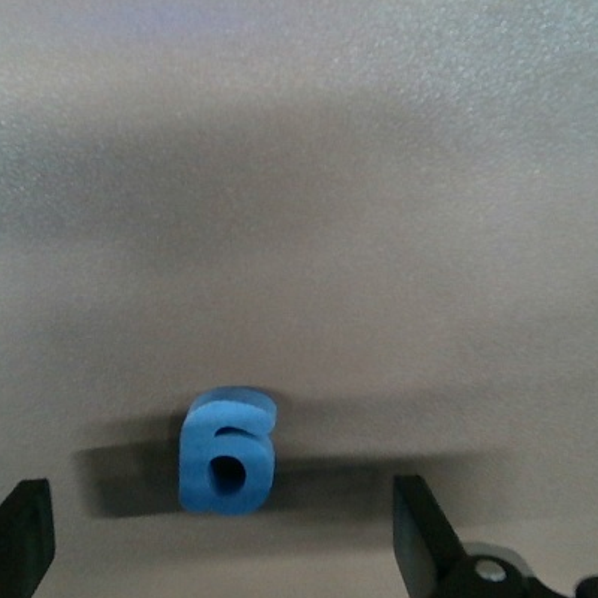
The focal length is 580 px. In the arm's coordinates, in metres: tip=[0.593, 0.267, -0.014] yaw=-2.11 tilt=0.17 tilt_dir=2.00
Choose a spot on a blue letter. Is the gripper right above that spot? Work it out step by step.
Blue letter: at (226, 453)
Going straight down, the gripper lands at: (223, 485)
Offset right in the image: about 0.004 m
Offset up in the image: about 0.021 m
Image right, in the arm's axes = (cos(yaw), sin(yaw)) = (cos(-2.11), sin(-2.11)) = (-0.513, -0.858)
Image up, in the arm's axes = (-sin(yaw), cos(yaw)) = (0.858, -0.513)
Move = offset right * image right + offset up * image up = 0.004 * (-0.513, -0.858) + 0.021 * (0.858, -0.513) = (0.016, -0.014) m
Goal = tip + move = (0.593, 0.267) + (0.016, -0.014) = (0.609, 0.253) m
Distance to move = sqrt(0.016^2 + (-0.014)^2) = 0.021 m
Lined up (within 0.02 m)? 0.021 >= 0.02, so no
